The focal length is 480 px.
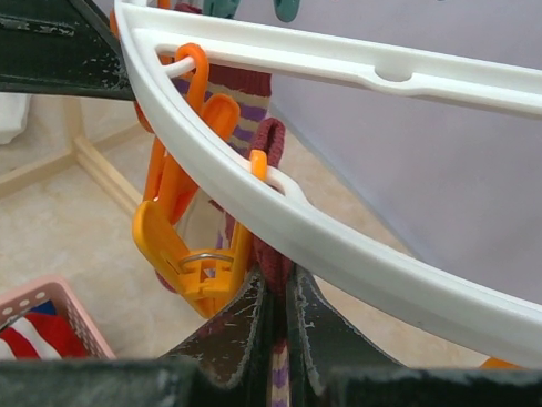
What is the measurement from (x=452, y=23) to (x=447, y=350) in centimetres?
39.3

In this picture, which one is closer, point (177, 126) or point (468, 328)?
point (468, 328)

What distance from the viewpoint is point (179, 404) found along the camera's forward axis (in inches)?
1.28

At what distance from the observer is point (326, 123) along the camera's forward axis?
2.488 ft

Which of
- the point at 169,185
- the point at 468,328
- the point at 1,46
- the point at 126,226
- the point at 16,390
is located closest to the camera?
the point at 16,390

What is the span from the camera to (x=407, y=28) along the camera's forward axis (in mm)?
578

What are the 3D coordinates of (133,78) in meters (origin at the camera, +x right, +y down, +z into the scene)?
(-0.040, -0.037, 0.144)

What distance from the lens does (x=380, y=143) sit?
2.248ft

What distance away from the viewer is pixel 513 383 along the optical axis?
3.2cm

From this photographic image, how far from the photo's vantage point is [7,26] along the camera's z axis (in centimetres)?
17.8

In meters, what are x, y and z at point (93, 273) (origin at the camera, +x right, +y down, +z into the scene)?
(-0.205, 0.081, 0.566)

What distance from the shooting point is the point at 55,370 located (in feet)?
0.11

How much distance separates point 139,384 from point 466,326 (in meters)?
0.08

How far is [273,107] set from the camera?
0.84m

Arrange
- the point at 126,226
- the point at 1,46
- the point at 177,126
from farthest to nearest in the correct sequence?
the point at 126,226, the point at 1,46, the point at 177,126

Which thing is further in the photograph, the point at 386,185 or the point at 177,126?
the point at 386,185

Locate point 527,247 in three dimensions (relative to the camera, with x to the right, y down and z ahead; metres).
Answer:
(0.307, 0.053, 0.557)

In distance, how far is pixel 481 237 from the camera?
1.976 feet

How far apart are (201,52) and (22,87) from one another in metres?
0.08

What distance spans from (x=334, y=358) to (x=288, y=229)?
36 millimetres

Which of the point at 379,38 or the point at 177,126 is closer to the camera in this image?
the point at 177,126

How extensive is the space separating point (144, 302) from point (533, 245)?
45.9cm

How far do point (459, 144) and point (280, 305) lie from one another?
1.751ft
